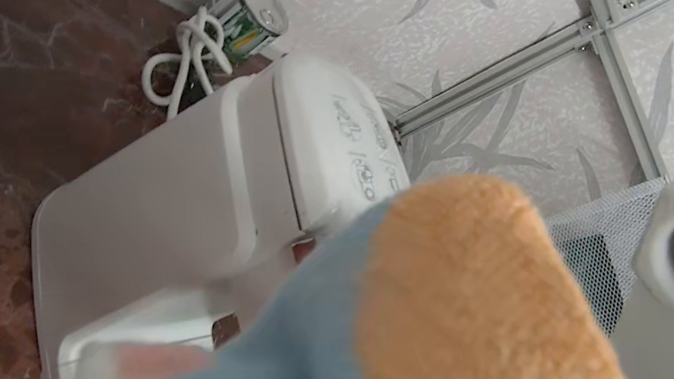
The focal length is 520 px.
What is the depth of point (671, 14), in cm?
80.5
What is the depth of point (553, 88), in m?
0.887
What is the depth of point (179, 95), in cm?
49.1
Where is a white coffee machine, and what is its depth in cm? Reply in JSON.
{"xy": [167, 202], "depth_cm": 28.9}
